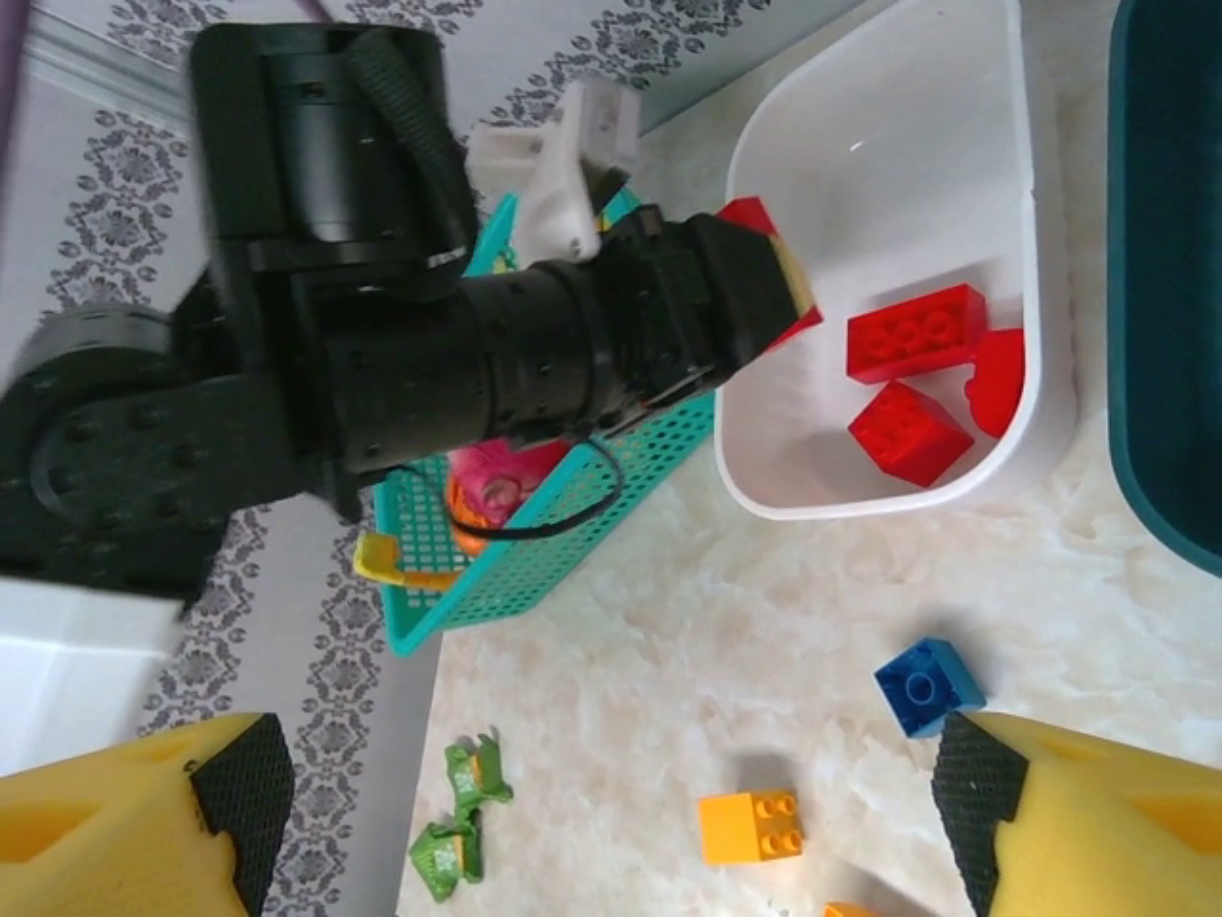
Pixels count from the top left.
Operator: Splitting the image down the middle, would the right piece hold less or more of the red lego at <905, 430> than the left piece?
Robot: more
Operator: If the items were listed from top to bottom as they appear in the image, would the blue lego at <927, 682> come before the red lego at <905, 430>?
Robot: no
